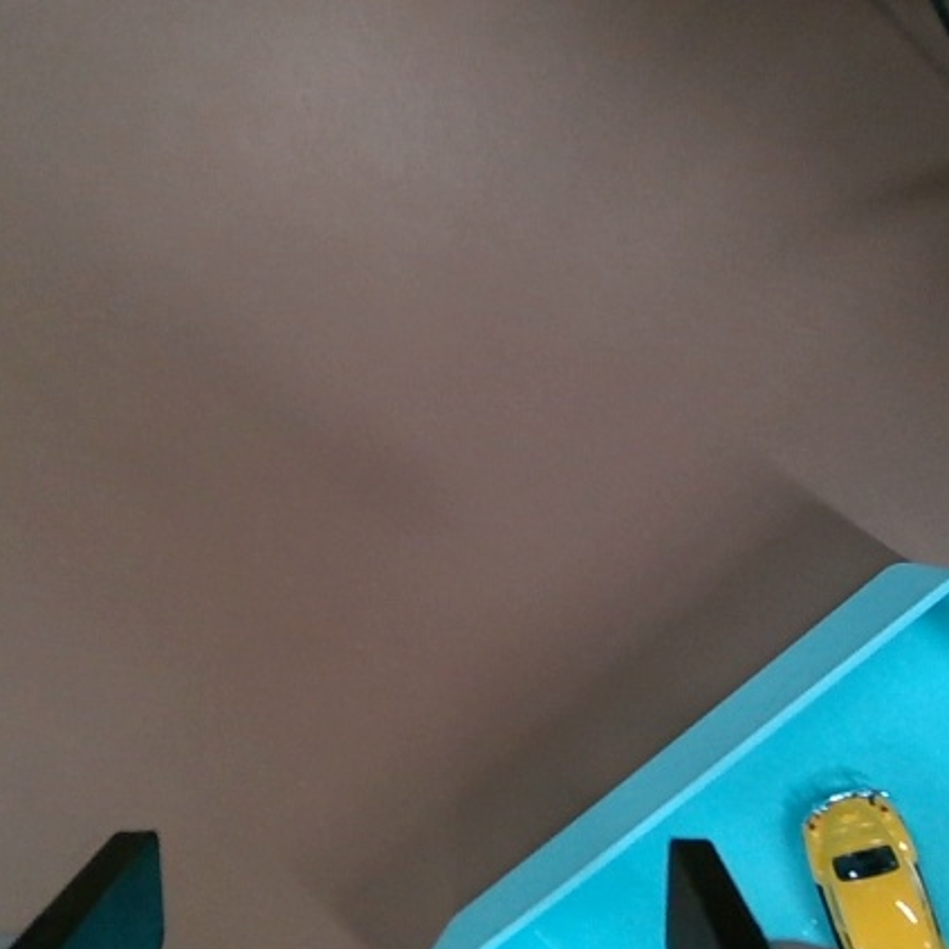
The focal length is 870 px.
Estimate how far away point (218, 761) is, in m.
0.476
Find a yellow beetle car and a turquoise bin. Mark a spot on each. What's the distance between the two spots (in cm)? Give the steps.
Yellow beetle car: at (855, 835), depth ≈ 38.6 cm
Turquoise bin: at (938, 694), depth ≈ 39.4 cm
Offset in the image plane ≈ 7.4 cm
Depth offset = 39.4 - 38.6 = 0.8 cm
Straight-line distance = sqrt(offset in the image plane^2 + depth offset^2) = sqrt(7.4^2 + 0.8^2) = 7.4 cm
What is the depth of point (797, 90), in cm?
37.5
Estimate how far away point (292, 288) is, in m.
0.434
